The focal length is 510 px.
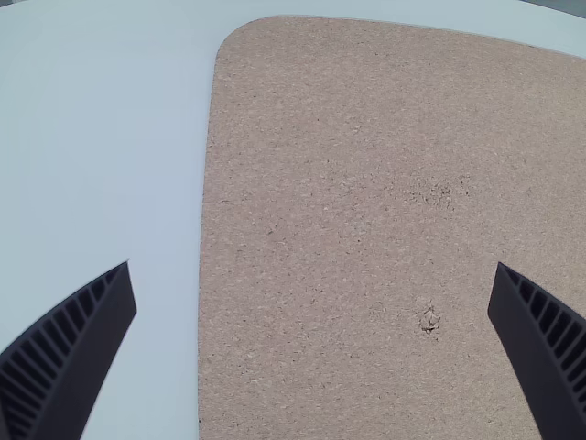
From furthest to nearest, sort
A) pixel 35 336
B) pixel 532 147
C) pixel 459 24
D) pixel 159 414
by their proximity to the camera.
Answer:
pixel 459 24 → pixel 532 147 → pixel 159 414 → pixel 35 336

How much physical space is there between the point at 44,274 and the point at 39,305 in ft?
0.060

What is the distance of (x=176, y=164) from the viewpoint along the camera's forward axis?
270mm

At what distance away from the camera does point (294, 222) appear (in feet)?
0.874

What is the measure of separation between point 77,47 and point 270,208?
0.177 metres

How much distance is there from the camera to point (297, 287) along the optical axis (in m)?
0.258

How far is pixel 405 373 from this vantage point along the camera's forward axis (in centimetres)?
25.2

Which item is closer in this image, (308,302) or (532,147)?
(308,302)

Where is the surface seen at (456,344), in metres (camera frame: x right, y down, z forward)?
(0.076, 0.062, 0.258)

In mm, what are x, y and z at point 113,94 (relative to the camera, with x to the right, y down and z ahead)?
(-124, -82, 277)

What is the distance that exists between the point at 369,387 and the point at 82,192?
7.52 inches

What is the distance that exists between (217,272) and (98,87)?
5.55 inches

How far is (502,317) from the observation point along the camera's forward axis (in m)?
0.126

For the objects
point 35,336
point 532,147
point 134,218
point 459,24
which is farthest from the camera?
point 459,24

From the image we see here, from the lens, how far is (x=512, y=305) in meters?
0.118

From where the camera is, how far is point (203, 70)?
28.5 centimetres

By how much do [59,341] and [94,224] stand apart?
0.590ft

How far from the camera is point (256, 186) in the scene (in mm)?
269

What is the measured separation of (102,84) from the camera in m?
0.278

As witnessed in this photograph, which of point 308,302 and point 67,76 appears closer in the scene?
point 308,302

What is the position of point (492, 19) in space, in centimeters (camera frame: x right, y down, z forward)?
(12.9, -15.3, 31.8)

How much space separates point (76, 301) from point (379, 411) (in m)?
0.186

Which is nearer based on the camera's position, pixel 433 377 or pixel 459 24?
pixel 433 377
